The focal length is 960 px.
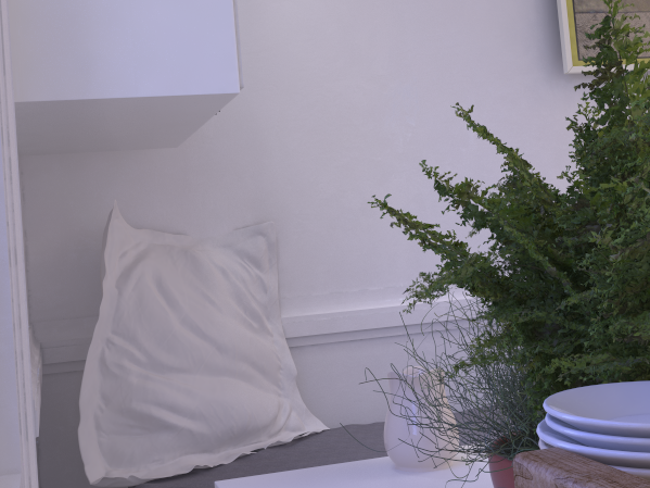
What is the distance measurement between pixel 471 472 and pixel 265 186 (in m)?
1.30

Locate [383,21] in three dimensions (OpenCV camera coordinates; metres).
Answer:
(0.17, -0.63, 2.70)

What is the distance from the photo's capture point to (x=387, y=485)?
141 cm

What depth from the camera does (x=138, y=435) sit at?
2.20 meters

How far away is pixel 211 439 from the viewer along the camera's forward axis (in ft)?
7.39

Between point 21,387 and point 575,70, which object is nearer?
point 21,387

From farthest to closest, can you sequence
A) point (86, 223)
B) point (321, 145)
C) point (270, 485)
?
point (321, 145), point (86, 223), point (270, 485)

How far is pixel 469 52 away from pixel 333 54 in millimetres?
410

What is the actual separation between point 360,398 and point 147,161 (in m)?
0.86

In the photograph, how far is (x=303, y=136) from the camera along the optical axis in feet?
8.62

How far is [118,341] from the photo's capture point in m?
2.25

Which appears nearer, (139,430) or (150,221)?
(139,430)

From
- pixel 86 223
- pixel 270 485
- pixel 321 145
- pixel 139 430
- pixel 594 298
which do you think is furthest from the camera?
pixel 321 145

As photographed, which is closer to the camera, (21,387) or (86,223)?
(21,387)

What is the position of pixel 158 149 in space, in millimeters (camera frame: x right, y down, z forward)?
(-439, -249, 2520)

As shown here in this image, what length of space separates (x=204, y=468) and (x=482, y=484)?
0.98 meters

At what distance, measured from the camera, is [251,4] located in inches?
102

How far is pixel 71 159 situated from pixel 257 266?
1.84ft

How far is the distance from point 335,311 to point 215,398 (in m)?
0.50

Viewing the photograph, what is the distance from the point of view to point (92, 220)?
97.3 inches

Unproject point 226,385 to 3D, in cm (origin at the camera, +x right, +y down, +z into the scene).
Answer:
(-24, 34, 232)

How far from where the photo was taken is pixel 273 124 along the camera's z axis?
103 inches

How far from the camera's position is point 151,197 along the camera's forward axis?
251 centimetres
